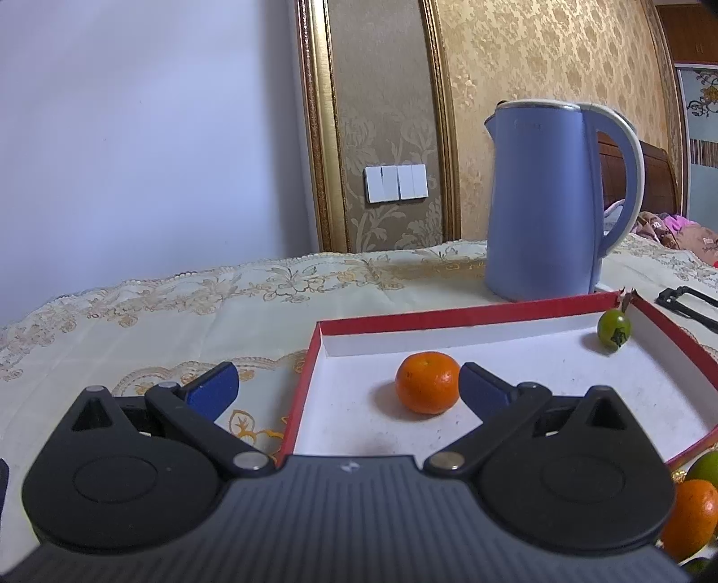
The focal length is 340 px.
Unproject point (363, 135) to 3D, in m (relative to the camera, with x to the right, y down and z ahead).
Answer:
(0.033, -0.366, 0.773)

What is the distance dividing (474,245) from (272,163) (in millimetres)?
540

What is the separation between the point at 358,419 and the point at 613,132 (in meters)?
0.376

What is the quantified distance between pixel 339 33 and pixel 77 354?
87.0 centimetres

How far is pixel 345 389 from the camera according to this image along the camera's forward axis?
0.243 metres

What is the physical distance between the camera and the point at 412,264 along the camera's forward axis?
506 millimetres

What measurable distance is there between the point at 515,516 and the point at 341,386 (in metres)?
0.213

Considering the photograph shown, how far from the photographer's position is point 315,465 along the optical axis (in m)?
0.060

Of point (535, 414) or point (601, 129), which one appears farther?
point (601, 129)

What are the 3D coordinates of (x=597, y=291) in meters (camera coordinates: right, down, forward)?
(0.298, 0.010, 0.321)

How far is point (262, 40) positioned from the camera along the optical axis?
692 mm

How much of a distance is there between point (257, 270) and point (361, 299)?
22.2cm

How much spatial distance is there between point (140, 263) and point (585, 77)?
188.5cm

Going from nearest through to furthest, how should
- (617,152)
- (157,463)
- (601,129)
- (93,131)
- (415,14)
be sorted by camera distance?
(157,463) → (601,129) → (93,131) → (415,14) → (617,152)

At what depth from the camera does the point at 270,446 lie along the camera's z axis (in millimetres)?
194

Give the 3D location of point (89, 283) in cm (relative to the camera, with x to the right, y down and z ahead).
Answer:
(-72.4, 0.2, 72.2)

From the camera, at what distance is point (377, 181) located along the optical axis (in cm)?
81.2

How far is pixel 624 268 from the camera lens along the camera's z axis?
0.403 meters

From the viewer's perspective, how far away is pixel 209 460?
6.2cm

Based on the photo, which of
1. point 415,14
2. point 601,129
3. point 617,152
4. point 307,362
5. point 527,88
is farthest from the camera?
point 617,152

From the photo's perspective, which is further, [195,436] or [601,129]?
[601,129]

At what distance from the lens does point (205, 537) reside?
0.038 m

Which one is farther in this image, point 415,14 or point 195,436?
point 415,14
